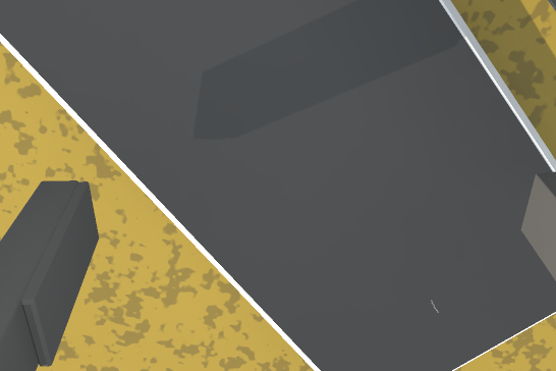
| the spot at x=391, y=198 left-right relation to gripper | right |
| the spot at x=117, y=135 horizontal side vs hand | left |
| the spot at x=384, y=50 left/right of gripper | right |
| lateral move to align with the phone at pixel x=273, y=97 (centimetres) | left by 0.6 |
